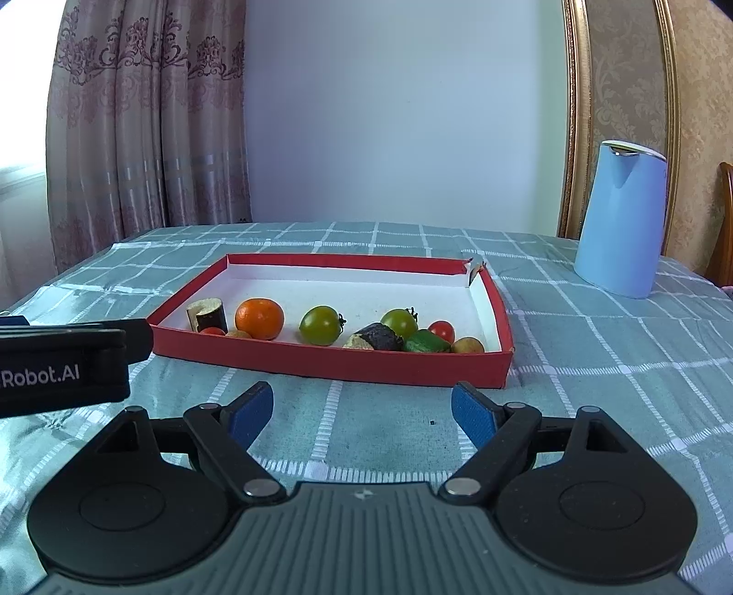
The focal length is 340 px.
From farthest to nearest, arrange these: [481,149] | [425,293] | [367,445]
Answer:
[481,149]
[425,293]
[367,445]

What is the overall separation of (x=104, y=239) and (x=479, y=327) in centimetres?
106.5

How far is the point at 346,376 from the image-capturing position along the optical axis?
25.4 cm

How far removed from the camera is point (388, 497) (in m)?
0.054

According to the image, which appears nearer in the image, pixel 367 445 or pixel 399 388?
pixel 367 445

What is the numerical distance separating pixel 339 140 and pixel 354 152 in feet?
0.249

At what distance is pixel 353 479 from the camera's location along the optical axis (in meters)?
0.178

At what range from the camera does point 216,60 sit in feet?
3.298

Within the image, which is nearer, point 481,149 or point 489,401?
point 489,401

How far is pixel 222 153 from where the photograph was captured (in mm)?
1219

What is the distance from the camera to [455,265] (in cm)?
40.3

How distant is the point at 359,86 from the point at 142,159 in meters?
0.777

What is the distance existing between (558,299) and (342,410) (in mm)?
325

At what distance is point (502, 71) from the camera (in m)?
0.864

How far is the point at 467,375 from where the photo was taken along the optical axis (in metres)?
0.243

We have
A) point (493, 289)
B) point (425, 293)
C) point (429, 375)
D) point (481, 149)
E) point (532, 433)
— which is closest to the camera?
point (532, 433)

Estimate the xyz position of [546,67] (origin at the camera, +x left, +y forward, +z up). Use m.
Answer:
(-0.600, 0.797, 0.775)

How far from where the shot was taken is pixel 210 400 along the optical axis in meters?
0.232

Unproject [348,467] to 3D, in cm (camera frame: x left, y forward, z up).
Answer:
(0.8, 18.7, -9.6)

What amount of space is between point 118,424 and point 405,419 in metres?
0.185

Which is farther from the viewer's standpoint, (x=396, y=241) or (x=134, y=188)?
(x=134, y=188)

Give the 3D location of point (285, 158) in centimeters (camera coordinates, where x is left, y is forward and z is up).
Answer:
(30.8, 126.0, 58.4)

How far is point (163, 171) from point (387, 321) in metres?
1.074
